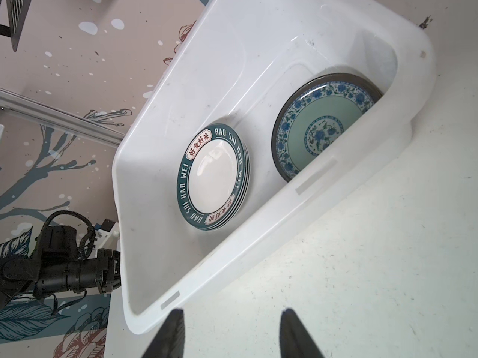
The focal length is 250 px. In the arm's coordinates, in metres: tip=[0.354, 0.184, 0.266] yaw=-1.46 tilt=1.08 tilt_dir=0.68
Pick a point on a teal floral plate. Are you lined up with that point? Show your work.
Teal floral plate: at (334, 99)
Where the gripper would land if it went straight down: (401, 294)
Error right in the picture ≈ -0.025 m
Error up in the picture ≈ 0.226 m
Picture right, in the arm's axes = (cos(yaw), sin(yaw)) = (cos(-1.46), sin(-1.46)) = (0.111, -0.994)
Picture up, in the arm's axes = (-sin(yaw), cos(yaw)) = (0.994, 0.111)
Move = error right × picture right + error up × picture up = -0.025 × (0.111, -0.994) + 0.226 × (0.994, 0.111) = (0.222, 0.050) m
Goal = tip + move = (0.354, 0.184) + (0.222, 0.050) = (0.576, 0.234) m
Length of the move = √(0.222² + 0.050²) = 0.228 m
Lined up (within 0.02 m)? 0.228 ≥ 0.02, so no
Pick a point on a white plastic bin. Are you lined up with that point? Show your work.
White plastic bin: at (281, 29)
Where the gripper would land if it went straight down: (401, 294)
Error right in the picture ≈ -0.077 m
Error up in the picture ≈ 0.366 m
Picture right, in the arm's axes = (cos(yaw), sin(yaw)) = (cos(-1.46), sin(-1.46)) = (0.111, -0.994)
Picture up, in the arm's axes = (-sin(yaw), cos(yaw)) = (0.994, 0.111)
Move = error right × picture right + error up × picture up = -0.077 × (0.111, -0.994) + 0.366 × (0.994, 0.111) = (0.355, 0.117) m
Goal = tip + move = (0.354, 0.184) + (0.355, 0.117) = (0.709, 0.301) m
Length of the move = √(0.355² + 0.117²) = 0.374 m
Lined up (within 0.02 m)? 0.374 ≥ 0.02, so no
